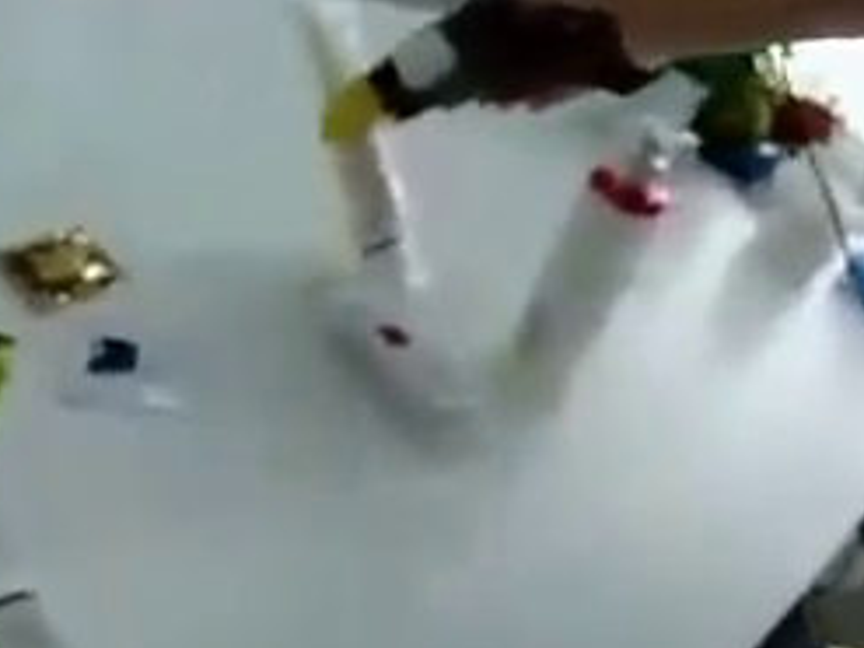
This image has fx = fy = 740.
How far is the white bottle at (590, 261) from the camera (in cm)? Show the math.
Physical size ≈ 4.7 cm
Edge pixels: (557, 246), (633, 282)
Size in the image = √((633 − 557)² + (282 − 246)²) = 84 px
Depth = focal length × physical size ÷ size in the image = 740 × 4.7 ÷ 84 = 41.4 cm
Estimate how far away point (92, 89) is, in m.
0.581
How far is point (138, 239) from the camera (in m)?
0.422
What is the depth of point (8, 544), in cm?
24.2
